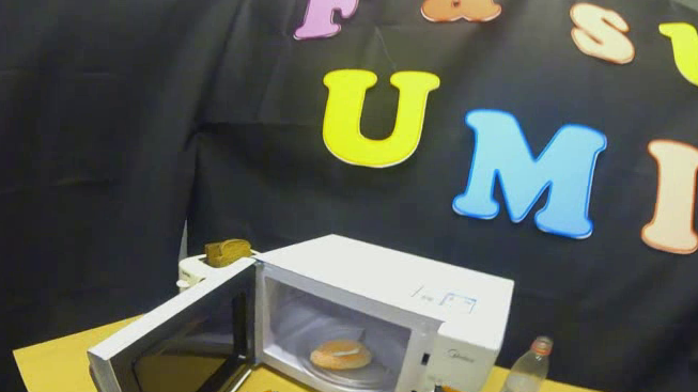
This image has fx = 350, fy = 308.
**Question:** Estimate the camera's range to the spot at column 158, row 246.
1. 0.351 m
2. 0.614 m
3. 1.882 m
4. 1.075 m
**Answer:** 4

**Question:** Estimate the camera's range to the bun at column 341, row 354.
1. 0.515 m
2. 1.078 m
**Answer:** 1

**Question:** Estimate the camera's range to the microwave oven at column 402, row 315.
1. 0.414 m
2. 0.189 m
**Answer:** 1

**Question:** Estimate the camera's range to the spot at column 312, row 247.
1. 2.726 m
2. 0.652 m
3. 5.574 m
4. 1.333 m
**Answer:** 2

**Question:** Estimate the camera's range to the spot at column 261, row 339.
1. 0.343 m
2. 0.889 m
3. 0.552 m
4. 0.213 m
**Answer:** 3

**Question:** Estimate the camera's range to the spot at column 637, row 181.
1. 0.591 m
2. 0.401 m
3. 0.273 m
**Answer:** 1

